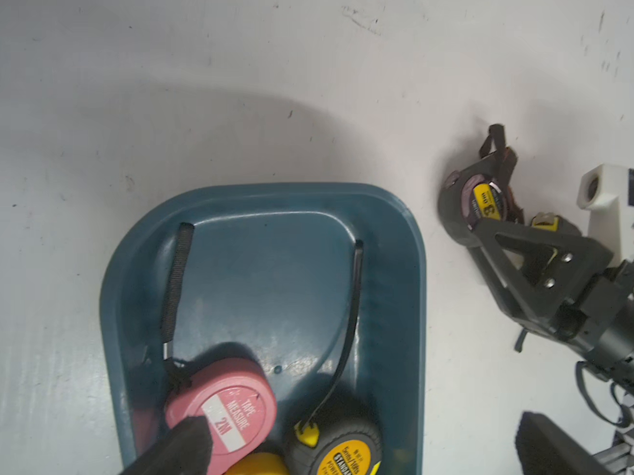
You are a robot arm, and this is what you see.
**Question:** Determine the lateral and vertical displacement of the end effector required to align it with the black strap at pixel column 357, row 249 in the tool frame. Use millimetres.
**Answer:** Shift 13 mm to the right and 32 mm down.

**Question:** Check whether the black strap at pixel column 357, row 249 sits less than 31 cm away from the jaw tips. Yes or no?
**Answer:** Yes

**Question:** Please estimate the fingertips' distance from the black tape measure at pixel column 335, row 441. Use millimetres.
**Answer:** I estimate 149 mm.

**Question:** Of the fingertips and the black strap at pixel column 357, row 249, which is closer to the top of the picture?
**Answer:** The black strap at pixel column 357, row 249 is nearer the top of the picture than the fingertips.

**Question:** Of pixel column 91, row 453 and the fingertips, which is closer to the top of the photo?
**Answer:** The fingertips are nearer the top of the photo than pixel column 91, row 453.

